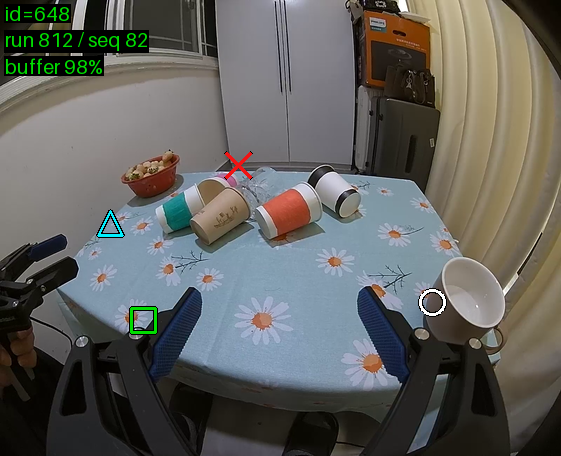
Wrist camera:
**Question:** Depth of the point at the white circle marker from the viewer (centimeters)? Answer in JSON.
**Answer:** {"value_cm": 18.1}

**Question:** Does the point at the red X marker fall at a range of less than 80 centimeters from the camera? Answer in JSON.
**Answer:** {"value": false}

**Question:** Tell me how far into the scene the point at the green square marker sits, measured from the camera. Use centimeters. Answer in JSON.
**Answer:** {"value_cm": 22.9}

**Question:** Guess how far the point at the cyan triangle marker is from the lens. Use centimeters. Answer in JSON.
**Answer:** {"value_cm": 43.2}

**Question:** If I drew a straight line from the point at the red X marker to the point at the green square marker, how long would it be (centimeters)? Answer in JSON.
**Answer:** {"value_cm": 168.3}

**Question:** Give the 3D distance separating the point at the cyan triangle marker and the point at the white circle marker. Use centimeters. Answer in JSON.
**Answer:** {"value_cm": 65.7}

